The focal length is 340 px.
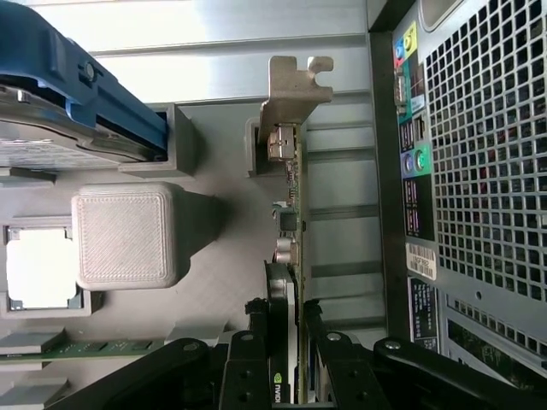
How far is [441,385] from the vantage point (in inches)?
3.40

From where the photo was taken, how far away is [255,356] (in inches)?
3.63

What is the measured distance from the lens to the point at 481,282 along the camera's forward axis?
0.477ft

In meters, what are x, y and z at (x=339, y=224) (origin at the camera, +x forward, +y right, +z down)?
(0.236, 0.047, 0.011)

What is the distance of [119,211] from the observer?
89mm

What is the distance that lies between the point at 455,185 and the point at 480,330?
69 millimetres

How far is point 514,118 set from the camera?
12.2cm

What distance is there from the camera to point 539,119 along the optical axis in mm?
109

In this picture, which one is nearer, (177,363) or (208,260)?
(177,363)

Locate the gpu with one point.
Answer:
[291,213]

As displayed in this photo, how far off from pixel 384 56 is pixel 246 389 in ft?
0.700

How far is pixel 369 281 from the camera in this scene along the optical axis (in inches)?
9.28

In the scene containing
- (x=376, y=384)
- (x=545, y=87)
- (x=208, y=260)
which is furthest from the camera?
(x=208, y=260)

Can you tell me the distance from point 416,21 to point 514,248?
13.4cm

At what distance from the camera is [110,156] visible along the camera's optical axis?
16.5 cm

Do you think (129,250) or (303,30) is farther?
(303,30)

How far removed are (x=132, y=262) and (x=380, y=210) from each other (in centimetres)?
17.2

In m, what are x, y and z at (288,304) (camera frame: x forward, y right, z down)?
(0.140, 0.007, 0.040)
